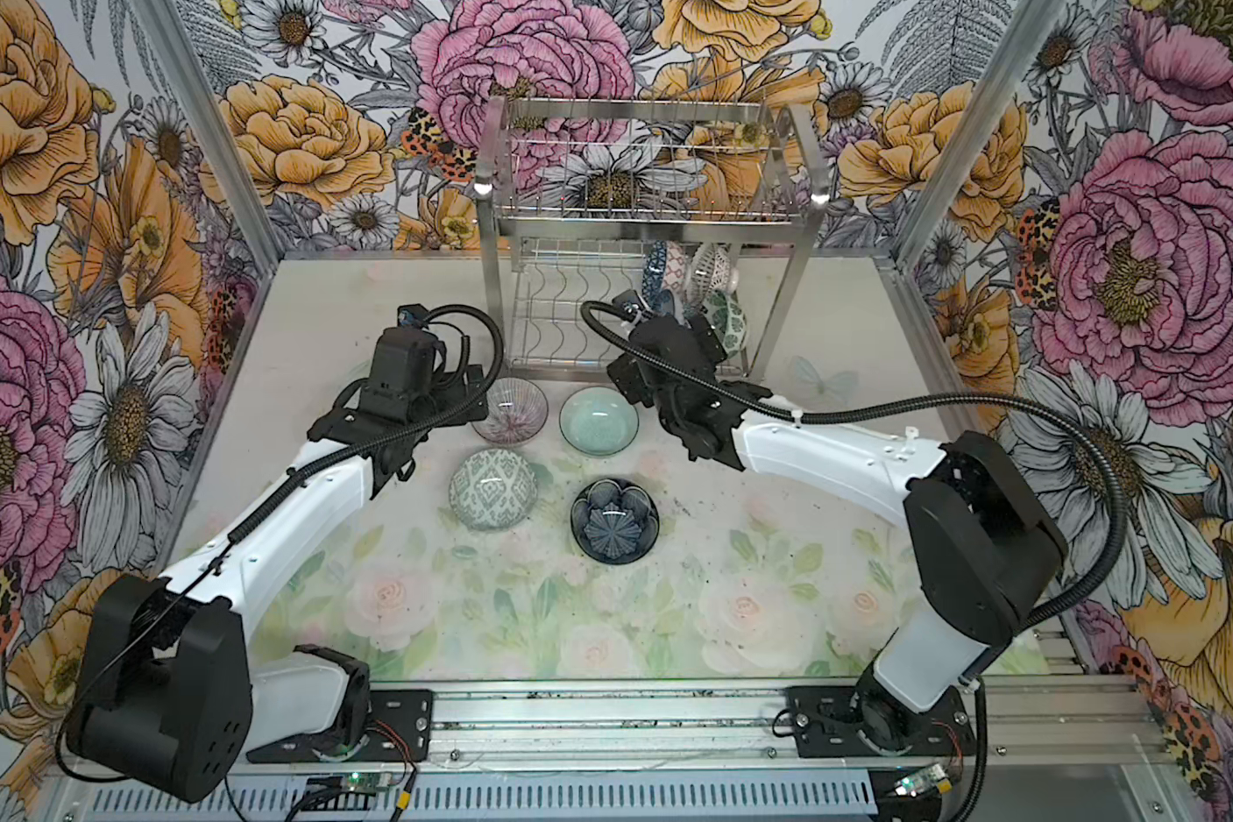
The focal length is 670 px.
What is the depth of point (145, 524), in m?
0.891
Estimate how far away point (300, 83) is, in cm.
99.8
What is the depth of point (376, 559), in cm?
87.6
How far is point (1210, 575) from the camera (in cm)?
70.2
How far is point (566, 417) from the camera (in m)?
0.957
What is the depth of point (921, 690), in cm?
61.8
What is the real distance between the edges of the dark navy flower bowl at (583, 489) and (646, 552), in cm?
11.2
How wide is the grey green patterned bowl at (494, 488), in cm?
12.0
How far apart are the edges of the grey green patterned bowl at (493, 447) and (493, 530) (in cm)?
11.0
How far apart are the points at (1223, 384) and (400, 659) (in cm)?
94.9
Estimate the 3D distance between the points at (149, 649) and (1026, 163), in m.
1.180
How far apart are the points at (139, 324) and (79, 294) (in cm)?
11.6
